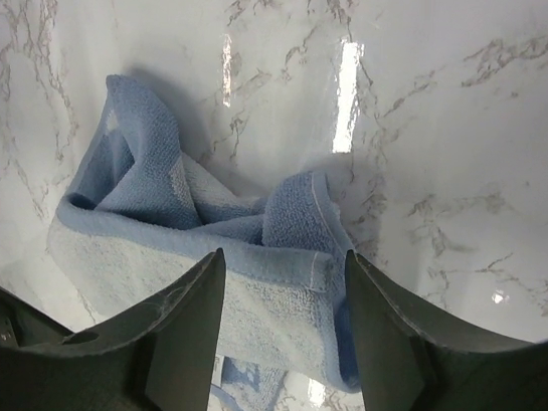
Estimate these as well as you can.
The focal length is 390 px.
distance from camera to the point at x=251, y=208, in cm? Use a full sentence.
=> By my estimate, the point at x=251, y=208 is 20.7 centimeters from the camera.
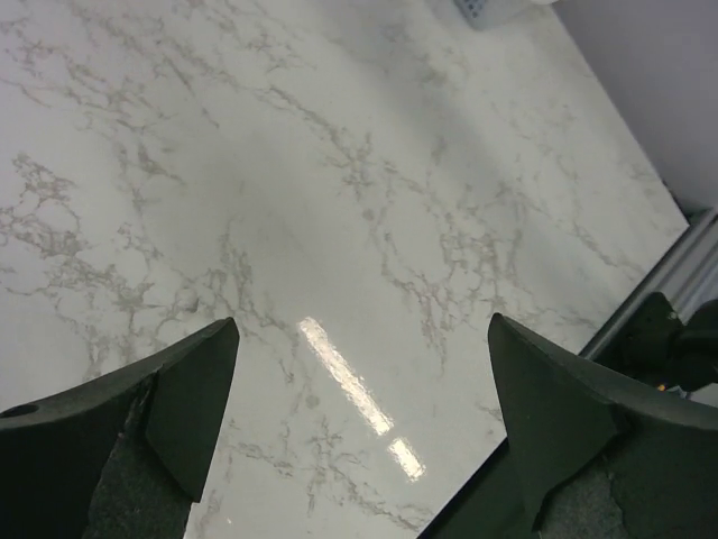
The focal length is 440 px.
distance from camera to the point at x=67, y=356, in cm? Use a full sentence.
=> By my estimate, the point at x=67, y=356 is 34.3 centimeters from the camera.
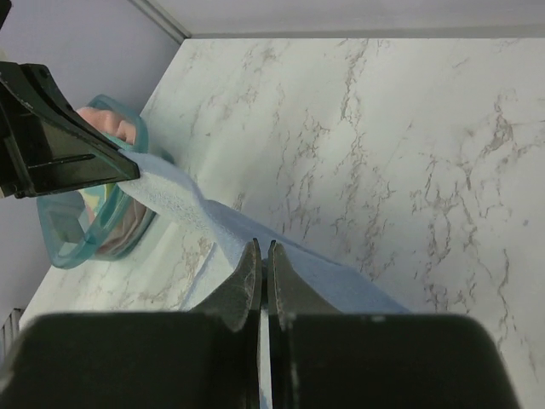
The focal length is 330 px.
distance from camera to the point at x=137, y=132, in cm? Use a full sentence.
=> By my estimate, the point at x=137, y=132 is 45.4 centimeters from the camera.
